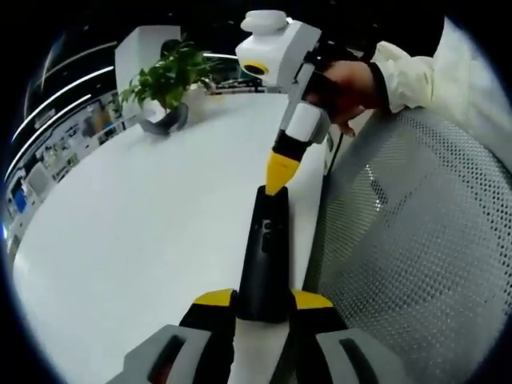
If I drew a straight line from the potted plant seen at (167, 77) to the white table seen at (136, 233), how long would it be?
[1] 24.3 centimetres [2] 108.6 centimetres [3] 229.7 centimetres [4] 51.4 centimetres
[4]
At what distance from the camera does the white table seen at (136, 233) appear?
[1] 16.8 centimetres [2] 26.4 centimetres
[1]
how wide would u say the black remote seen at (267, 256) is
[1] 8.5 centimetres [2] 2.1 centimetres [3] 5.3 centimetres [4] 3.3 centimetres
[4]
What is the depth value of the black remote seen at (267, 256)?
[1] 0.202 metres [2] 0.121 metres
[2]
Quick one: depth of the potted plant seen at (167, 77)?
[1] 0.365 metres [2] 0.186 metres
[1]
